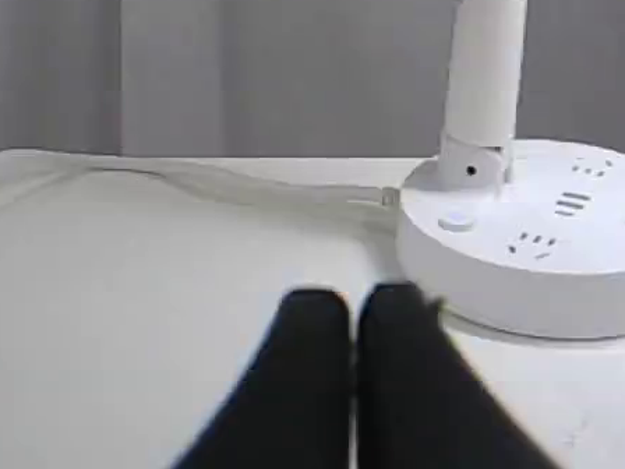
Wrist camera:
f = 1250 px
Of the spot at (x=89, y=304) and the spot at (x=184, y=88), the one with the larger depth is the spot at (x=184, y=88).
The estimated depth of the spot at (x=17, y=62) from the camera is 152 centimetres.
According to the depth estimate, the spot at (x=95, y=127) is 155 centimetres from the camera.
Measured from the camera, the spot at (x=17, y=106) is 155 centimetres away.
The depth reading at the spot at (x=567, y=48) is 155 centimetres.
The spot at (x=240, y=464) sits 9 centimetres from the camera.
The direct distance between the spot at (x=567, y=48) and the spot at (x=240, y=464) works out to 152 centimetres.
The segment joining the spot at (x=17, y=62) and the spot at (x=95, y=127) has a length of 12 centimetres.
